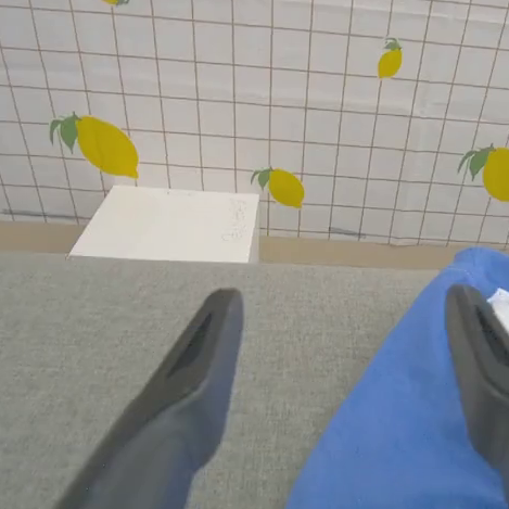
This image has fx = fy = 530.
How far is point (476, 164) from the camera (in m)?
0.793
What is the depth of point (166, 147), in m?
0.762
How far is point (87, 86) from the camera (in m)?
0.707
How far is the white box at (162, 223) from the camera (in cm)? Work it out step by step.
Real size ≈ 22.8 cm
Opposite edges: (91, 220), (257, 228)
Size in pixels = √((257 − 91)² + (228 − 220)²) = 166 px
Depth = focal length × real size / size in pixels = 530 × 22.8 / 166 = 72.8 cm
